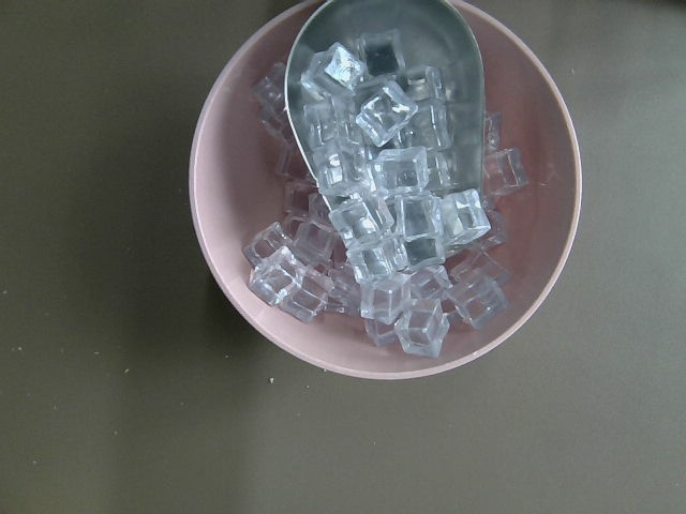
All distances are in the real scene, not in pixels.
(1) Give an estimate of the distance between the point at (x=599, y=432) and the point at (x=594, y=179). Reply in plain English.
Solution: They're about 7.1 inches apart.
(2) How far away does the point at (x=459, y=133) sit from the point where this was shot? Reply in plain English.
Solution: 10.2 inches.
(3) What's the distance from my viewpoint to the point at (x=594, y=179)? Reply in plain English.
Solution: 13.9 inches, roughly.
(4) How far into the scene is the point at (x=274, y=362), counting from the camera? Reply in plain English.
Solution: 13.5 inches or so.
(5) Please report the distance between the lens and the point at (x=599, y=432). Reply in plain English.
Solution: 13.9 inches.
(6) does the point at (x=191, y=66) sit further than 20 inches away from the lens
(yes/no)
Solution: No.
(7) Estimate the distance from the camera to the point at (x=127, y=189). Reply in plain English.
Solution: That's 13.3 inches.
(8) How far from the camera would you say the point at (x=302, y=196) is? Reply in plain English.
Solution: I'd estimate 12.4 inches.
